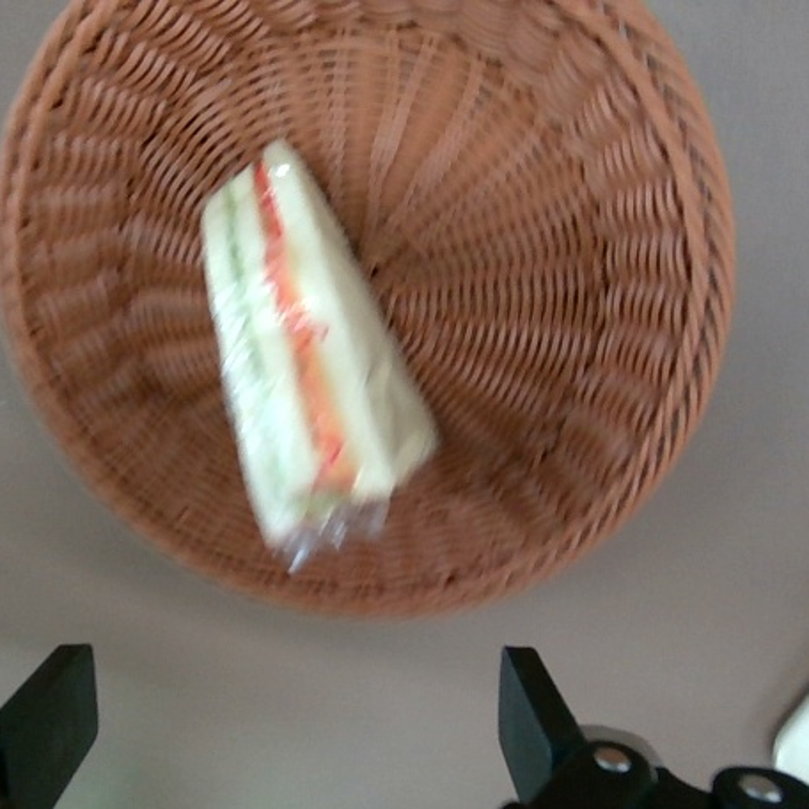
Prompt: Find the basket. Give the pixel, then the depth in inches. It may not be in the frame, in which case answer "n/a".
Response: (582,267), 11.4 in

